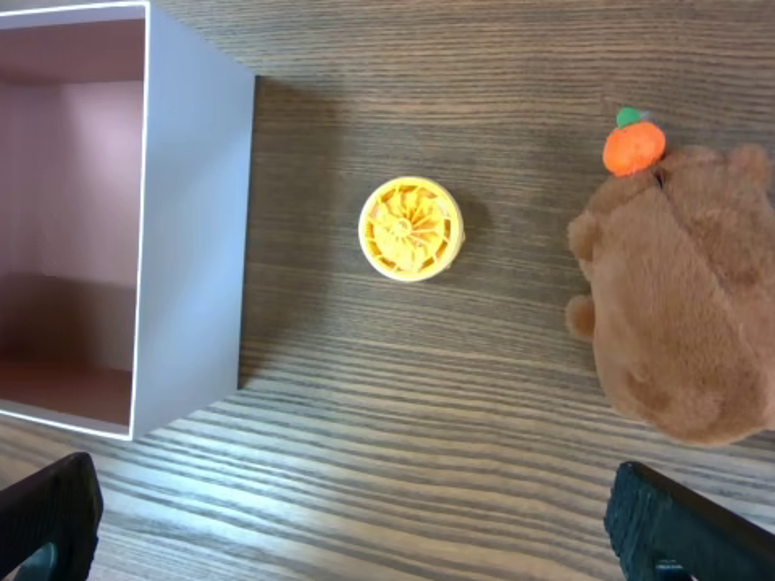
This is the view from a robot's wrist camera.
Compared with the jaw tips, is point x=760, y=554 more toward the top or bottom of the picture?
Bottom.

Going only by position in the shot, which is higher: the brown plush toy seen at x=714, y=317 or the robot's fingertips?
The brown plush toy seen at x=714, y=317.

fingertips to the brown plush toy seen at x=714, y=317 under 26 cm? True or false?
True.

